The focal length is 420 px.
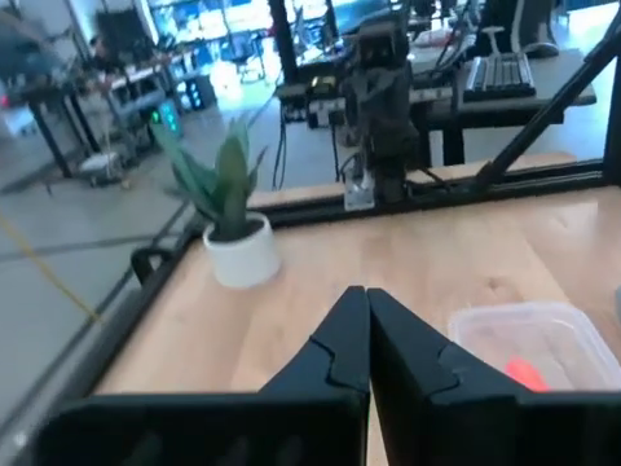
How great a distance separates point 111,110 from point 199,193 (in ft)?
15.73

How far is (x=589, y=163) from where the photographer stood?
68.9 centimetres

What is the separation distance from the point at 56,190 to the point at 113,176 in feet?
2.06

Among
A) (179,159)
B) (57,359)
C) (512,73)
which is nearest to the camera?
(179,159)

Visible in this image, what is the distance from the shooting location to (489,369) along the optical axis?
6.4 cm

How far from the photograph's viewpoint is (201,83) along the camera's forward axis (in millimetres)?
4936

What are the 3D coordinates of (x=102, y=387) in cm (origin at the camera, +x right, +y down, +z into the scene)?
(-23.6, 17.7, 48.6)

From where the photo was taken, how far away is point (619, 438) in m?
0.04

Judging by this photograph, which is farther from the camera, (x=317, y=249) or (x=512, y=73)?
(x=512, y=73)

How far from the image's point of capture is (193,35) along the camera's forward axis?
4702mm

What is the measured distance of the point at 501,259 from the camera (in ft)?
1.77

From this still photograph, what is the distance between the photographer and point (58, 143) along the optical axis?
471.7 centimetres

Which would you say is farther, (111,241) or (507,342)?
(111,241)

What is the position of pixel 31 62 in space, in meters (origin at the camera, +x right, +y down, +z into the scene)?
(-2.675, -1.636, 4.146)

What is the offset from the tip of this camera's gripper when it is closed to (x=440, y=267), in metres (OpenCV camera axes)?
(0.159, 0.026, 0.444)

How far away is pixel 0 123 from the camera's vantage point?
17.396 feet

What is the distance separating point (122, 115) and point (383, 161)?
482.7cm

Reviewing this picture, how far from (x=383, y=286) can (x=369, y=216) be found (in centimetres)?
20.4

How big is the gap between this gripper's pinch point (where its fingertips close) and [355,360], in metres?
0.04

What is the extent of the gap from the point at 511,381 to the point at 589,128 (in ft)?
3.14

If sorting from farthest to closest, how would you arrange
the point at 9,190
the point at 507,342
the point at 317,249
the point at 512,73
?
the point at 9,190, the point at 512,73, the point at 317,249, the point at 507,342

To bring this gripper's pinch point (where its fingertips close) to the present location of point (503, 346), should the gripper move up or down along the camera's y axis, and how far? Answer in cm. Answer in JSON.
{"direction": "down", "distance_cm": 9.1}

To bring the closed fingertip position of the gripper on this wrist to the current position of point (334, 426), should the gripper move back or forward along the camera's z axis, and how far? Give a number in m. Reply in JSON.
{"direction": "back", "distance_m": 0.073}

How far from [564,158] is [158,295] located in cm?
73.7

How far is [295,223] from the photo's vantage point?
0.74m

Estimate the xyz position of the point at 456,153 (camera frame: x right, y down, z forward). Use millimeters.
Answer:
(370, -202, 1043)

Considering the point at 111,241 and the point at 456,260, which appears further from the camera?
the point at 111,241
